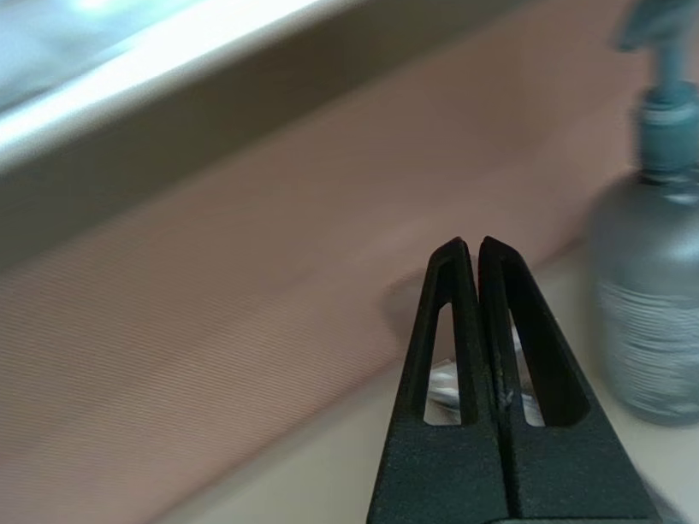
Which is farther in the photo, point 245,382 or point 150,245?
point 245,382

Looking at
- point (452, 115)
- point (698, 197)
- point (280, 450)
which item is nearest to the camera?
point (698, 197)

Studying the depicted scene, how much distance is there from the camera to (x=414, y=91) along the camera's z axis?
0.24 meters

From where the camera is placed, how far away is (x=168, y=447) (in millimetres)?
272

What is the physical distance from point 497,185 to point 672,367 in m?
0.12

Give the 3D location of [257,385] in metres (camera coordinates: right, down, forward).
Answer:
(-0.044, 0.060, 0.275)

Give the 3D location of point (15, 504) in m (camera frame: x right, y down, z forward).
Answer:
(-0.142, 0.105, 0.255)

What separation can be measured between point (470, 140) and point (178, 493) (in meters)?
0.23

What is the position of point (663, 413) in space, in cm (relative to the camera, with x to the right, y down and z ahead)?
(16.4, 7.9, 26.8)

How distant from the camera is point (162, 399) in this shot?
10.20 inches

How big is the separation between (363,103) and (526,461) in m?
0.18

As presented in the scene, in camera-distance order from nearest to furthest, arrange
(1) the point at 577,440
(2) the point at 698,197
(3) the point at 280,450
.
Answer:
(1) the point at 577,440
(2) the point at 698,197
(3) the point at 280,450

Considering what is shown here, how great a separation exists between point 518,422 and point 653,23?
0.15 meters

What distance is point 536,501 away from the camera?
0.221ft

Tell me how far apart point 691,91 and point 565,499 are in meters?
0.18

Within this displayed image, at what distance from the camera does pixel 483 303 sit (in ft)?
0.35

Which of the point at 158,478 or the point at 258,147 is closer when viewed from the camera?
the point at 258,147

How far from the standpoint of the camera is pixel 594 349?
11.48 inches

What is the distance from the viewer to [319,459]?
0.30 m

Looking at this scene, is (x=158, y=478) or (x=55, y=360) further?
(x=158, y=478)

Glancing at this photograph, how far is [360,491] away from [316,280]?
0.452ft

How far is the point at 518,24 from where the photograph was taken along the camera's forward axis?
0.24m

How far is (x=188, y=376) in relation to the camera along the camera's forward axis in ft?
0.85
